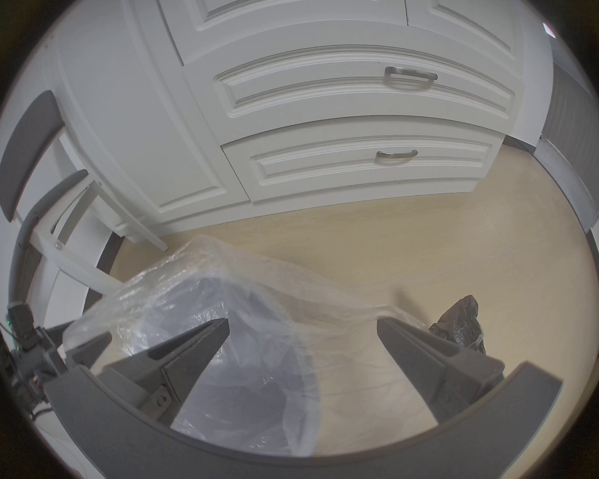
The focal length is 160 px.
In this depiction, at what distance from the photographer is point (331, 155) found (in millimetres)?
344

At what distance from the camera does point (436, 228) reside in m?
0.38

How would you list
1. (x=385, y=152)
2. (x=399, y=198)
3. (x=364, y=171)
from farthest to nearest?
(x=399, y=198) → (x=364, y=171) → (x=385, y=152)

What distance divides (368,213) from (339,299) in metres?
0.27

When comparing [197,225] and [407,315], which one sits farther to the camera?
[197,225]

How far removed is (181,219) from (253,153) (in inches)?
15.68

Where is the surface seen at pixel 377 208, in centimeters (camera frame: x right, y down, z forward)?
(23.8, -9.4, 45.8)

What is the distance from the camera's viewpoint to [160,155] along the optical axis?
29.8cm

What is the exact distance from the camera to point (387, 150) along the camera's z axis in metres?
0.32

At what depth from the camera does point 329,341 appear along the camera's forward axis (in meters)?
0.30

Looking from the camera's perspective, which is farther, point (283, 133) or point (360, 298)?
point (360, 298)

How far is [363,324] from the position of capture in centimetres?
30.4

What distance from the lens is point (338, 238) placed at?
1.412ft

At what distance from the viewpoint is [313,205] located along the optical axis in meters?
0.49

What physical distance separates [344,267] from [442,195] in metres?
0.45

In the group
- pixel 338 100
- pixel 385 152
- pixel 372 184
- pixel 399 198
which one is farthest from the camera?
pixel 399 198

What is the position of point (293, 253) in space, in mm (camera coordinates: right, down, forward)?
(-16, 37, 433)

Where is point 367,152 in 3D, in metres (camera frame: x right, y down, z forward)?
(0.160, -0.203, 0.331)

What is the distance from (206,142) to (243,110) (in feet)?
0.39

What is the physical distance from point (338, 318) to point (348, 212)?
30.1 centimetres

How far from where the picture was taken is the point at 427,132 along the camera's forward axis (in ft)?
0.88

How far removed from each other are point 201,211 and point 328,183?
1.388 ft

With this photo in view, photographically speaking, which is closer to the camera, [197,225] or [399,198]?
[399,198]
